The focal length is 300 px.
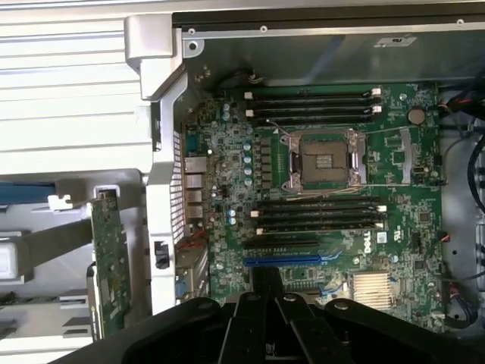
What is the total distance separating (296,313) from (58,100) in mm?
407

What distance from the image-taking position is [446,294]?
0.36m

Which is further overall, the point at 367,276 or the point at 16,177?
the point at 16,177

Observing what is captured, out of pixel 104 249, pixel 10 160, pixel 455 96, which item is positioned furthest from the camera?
pixel 10 160

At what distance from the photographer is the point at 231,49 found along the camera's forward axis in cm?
22.9

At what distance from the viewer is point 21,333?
370 millimetres

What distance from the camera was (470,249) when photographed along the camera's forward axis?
1.209 feet

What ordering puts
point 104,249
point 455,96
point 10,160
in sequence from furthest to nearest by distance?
1. point 10,160
2. point 455,96
3. point 104,249

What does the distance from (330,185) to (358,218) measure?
5.0 centimetres

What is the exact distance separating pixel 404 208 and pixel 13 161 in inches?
19.40

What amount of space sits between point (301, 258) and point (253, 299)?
0.26 m

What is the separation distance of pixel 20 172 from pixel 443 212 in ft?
1.76

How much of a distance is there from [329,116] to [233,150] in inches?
4.75

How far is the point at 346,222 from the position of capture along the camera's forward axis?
35.0 centimetres

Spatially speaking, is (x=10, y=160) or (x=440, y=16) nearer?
(x=440, y=16)

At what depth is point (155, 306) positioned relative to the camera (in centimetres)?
20.7

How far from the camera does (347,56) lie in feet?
0.89

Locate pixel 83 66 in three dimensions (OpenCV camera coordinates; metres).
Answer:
(-0.201, -0.151, 0.375)

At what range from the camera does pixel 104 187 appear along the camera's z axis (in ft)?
1.10

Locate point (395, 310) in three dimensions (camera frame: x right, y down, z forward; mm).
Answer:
(185, 151, 358)

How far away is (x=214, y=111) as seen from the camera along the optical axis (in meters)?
0.35

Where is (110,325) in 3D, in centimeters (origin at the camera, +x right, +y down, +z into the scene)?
(-14.0, 14.9, 31.5)
